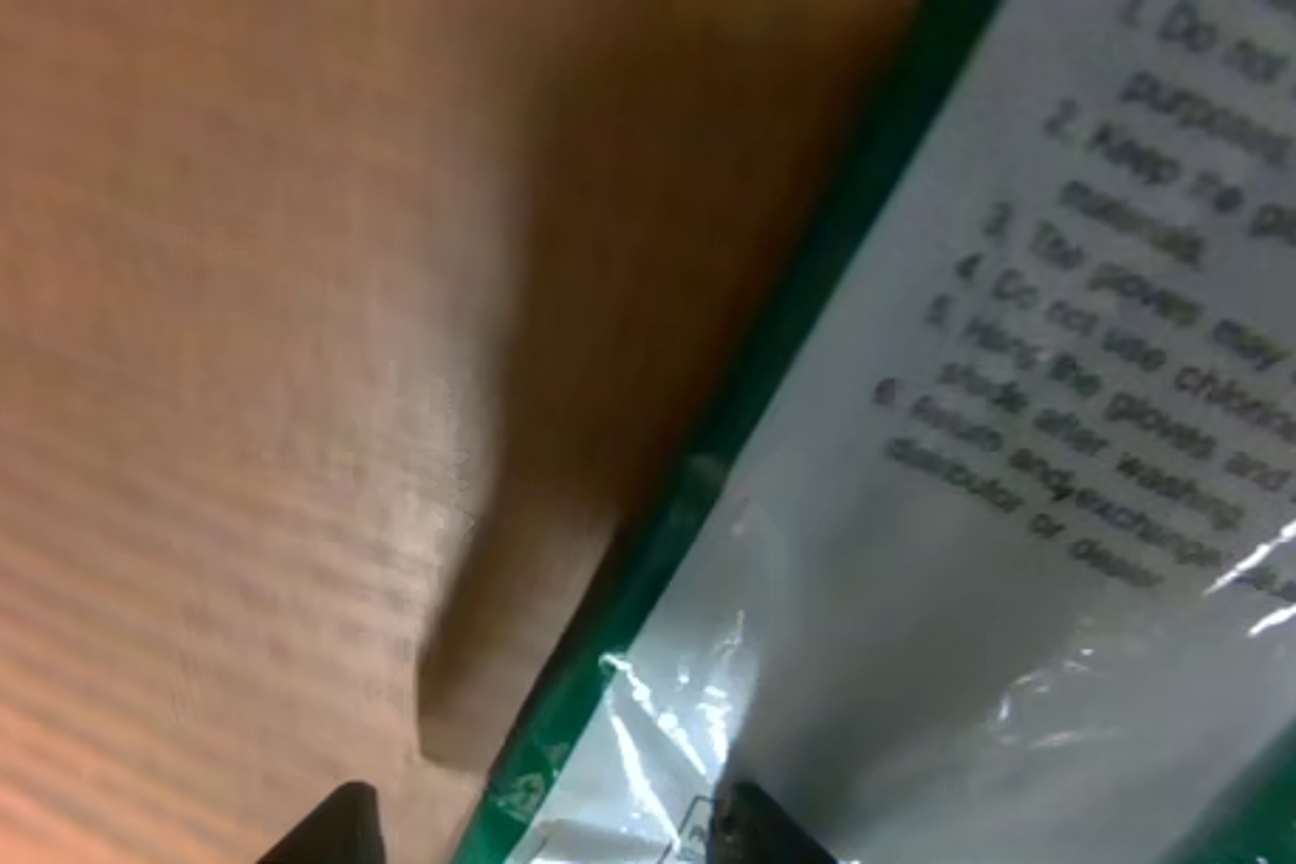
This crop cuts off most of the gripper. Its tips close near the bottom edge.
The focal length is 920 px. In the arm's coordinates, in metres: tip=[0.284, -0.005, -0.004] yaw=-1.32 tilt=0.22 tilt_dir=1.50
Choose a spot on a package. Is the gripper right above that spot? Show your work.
Package: pixel (1032, 566)
Going straight down, the gripper lands at: (547, 787)
Gap right in the picture ≈ 0.044 m
Gap up in the picture ≈ 0.033 m
Picture right, in the arm's axes = (cos(yaw), sin(yaw)) = (cos(-1.32), sin(-1.32)) = (0.248, -0.969)
Picture up, in the arm's axes = (-sin(yaw), cos(yaw)) = (0.969, 0.248)
Move = gap right · picture right + gap up · picture up = 0.044 · (0.248, -0.969) + 0.033 · (0.969, 0.248) = (0.043, -0.034) m
New position = tip + move = (0.284, -0.005) + (0.043, -0.034) = (0.327, -0.039) m
Distance to move = √(0.043² + (-0.034)²) = 0.055 m
Lined up (within 0.02 m)? 0.055 ≥ 0.02, so no
